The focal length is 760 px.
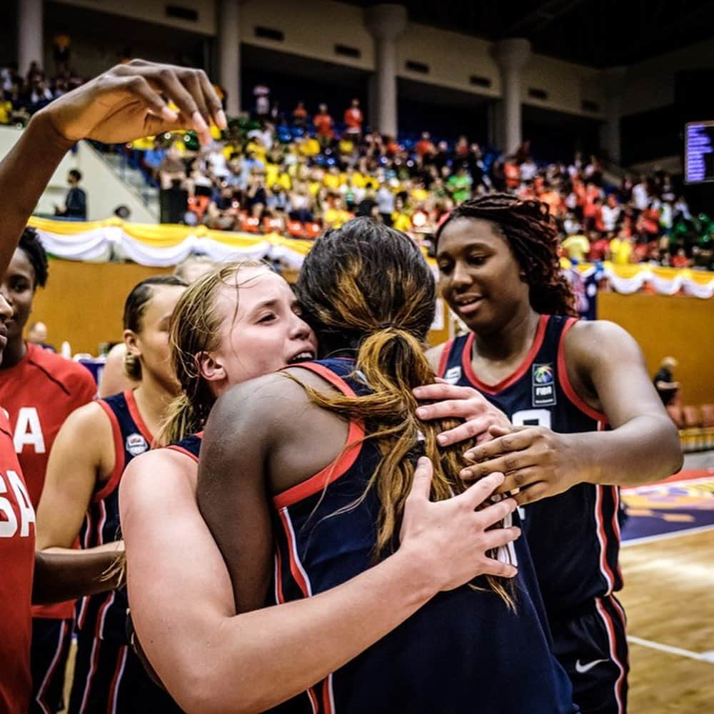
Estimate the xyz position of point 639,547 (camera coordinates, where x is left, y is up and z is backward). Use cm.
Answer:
(-240, -162, -649)

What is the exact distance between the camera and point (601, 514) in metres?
1.89

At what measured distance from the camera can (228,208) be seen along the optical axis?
13.3 meters

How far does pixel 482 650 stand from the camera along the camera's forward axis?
105 centimetres

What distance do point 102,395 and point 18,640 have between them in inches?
80.6

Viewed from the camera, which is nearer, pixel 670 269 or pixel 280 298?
pixel 280 298

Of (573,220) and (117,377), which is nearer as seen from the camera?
(117,377)

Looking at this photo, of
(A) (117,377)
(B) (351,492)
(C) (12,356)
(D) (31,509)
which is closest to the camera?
(B) (351,492)

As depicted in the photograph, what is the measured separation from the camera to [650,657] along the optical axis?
13.6ft

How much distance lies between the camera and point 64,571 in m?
1.71

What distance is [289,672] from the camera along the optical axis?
0.92 meters

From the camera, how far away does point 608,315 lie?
15414mm

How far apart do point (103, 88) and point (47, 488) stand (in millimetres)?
1123

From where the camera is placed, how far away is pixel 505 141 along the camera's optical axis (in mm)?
22750

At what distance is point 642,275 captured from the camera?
1497 centimetres

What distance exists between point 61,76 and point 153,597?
1747 centimetres

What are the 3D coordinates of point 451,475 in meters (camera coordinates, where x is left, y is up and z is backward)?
(-0.14, -0.17, -1.10)

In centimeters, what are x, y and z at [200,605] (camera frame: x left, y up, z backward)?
(19, -30, -94)

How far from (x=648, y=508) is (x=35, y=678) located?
23.9ft

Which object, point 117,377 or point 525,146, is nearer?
point 117,377

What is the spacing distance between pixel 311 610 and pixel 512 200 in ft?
4.97

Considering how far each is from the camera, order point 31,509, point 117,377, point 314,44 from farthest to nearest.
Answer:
1. point 314,44
2. point 117,377
3. point 31,509

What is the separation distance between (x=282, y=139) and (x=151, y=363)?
1536 cm
